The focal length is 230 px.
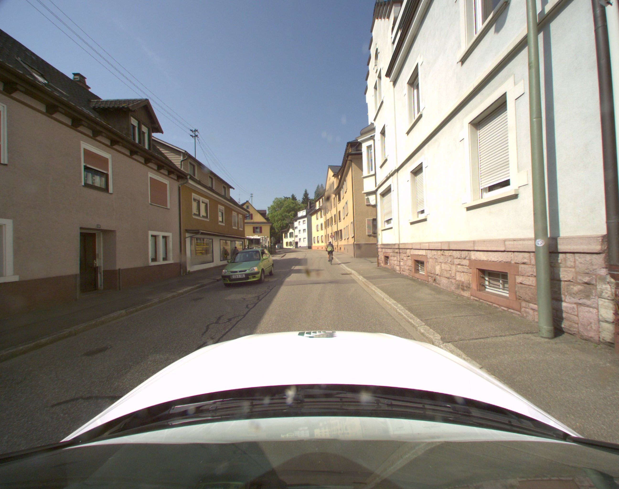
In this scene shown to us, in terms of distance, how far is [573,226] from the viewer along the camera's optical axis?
3079 mm

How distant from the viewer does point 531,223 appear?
10.8 feet

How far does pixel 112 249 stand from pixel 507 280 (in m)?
11.6

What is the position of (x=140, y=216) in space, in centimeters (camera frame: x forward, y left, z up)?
(971, 725, 112)

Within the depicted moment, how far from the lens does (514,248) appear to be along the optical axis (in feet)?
12.9

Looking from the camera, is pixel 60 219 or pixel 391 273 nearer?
pixel 60 219

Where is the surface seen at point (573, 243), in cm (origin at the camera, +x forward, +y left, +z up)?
(302, -338, 0)

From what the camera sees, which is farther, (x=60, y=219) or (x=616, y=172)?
(x=60, y=219)

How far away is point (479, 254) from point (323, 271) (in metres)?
8.53

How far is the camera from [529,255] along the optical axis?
3415mm

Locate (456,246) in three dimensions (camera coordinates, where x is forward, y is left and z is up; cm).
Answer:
(564, -346, -9)

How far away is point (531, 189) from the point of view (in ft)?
10.7

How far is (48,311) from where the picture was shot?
592 centimetres

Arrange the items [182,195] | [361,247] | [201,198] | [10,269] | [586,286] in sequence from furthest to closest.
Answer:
[361,247]
[201,198]
[182,195]
[10,269]
[586,286]

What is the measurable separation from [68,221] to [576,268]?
11.4 m

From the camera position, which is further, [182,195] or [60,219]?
[182,195]

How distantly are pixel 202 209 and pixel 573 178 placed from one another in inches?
663

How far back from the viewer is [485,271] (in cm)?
498

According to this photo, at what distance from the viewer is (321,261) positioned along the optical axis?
69.7ft

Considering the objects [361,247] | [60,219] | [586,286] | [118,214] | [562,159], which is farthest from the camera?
[361,247]

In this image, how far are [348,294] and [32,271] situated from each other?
8.33 metres

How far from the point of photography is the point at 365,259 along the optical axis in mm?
20434

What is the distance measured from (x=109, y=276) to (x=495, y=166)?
12.0 meters
